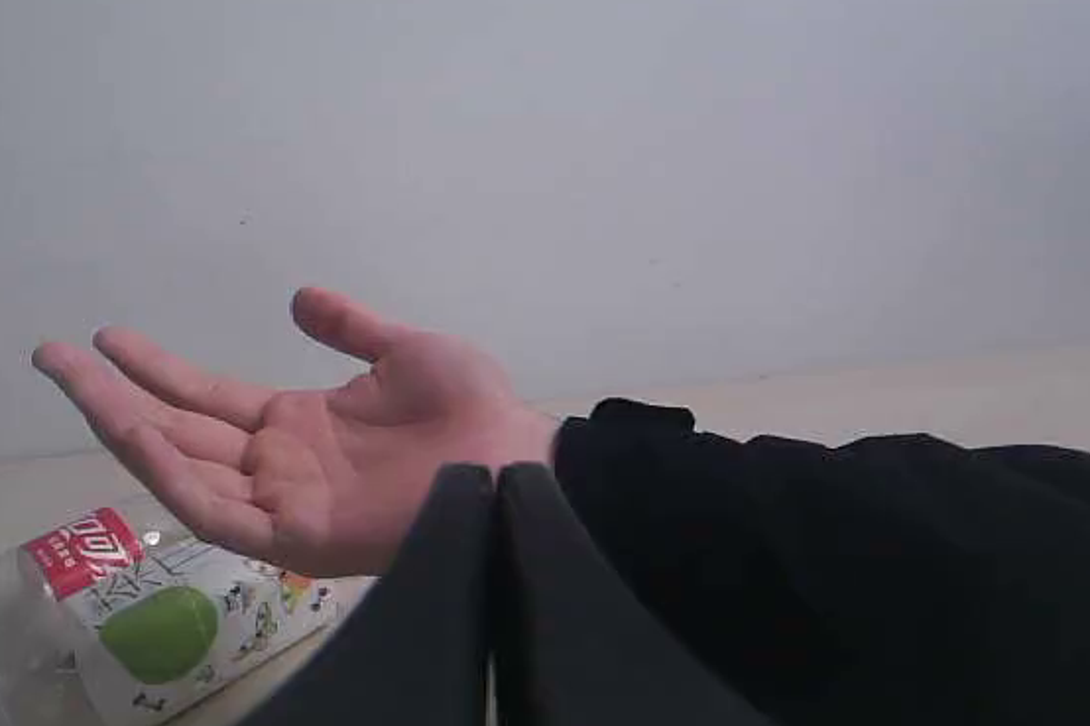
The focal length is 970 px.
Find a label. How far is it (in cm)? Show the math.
Location: (79, 553)
Opposite edges: (44, 572), (129, 526)
Size in the image = √((129 − 44)² + (572 − 526)²) = 97 px
Physical size ≈ 4.7 cm
Distance = focal length × physical size / size in the image = 970 × 4.7 / 97 = 47.0 cm
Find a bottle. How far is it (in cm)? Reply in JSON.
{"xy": [95, 628], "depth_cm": 41.9}
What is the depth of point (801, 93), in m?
0.646
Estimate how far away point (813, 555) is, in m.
0.227
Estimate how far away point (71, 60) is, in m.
0.642
